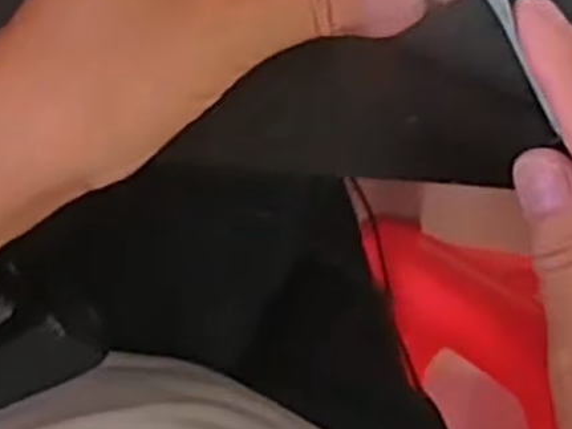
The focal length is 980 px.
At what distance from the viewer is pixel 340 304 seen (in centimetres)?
50.8

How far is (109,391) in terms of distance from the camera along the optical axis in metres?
0.383

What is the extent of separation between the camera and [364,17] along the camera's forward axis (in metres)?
0.249

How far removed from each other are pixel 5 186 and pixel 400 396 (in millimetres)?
329

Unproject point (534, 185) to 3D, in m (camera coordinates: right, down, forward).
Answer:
(0.064, -0.008, 0.256)

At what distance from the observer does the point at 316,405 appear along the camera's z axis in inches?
19.65

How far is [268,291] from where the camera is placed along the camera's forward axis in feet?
1.607

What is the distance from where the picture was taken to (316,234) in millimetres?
499

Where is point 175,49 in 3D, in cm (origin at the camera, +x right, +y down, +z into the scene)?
(-2.7, -4.0, 23.2)

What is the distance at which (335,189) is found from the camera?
498 millimetres

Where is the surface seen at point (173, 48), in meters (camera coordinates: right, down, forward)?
(-0.027, -0.040, 0.232)

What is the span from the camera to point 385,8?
0.248 meters

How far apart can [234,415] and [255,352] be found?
98 mm

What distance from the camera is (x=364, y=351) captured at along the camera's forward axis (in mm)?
513
